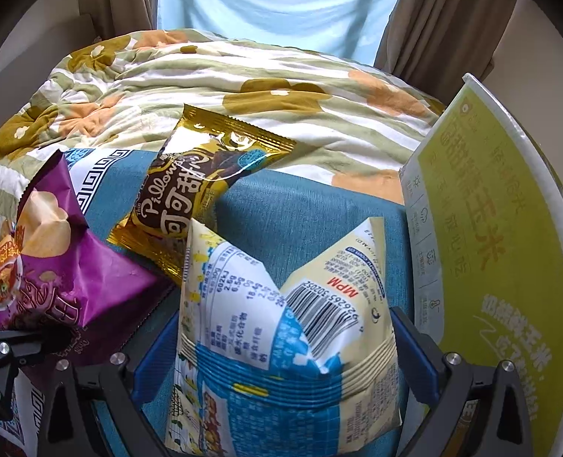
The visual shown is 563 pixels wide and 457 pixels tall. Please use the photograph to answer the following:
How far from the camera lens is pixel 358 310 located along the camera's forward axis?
0.062 metres

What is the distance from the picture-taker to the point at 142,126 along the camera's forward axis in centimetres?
43.5

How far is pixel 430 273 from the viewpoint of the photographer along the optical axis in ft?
0.402

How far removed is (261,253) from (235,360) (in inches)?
3.70

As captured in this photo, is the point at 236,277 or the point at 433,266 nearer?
the point at 236,277

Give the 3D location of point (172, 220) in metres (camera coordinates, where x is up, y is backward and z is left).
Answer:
(0.005, -0.105, 0.054)

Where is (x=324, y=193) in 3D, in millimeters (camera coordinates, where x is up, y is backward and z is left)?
(29, -183, -35)

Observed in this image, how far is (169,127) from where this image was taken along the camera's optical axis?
43.8 cm

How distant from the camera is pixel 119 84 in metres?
0.540

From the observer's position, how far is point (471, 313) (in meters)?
0.078

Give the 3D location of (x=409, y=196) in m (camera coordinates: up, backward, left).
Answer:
(0.028, -0.166, -0.105)

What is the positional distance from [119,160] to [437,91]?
4.548 ft

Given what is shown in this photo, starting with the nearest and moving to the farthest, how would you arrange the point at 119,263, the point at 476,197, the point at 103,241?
the point at 476,197 → the point at 119,263 → the point at 103,241

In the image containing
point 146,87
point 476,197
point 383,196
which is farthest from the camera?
point 146,87

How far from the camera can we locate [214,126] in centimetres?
13.6

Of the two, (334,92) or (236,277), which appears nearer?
(236,277)

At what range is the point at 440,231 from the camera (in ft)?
0.392

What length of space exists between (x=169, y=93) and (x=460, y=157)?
683 mm

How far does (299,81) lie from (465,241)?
24.96 inches

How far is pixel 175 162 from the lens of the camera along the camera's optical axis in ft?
0.366

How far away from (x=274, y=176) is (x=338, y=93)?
1.778 feet

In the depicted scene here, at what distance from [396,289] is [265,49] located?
2.955 feet

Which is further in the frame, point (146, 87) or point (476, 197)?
point (146, 87)
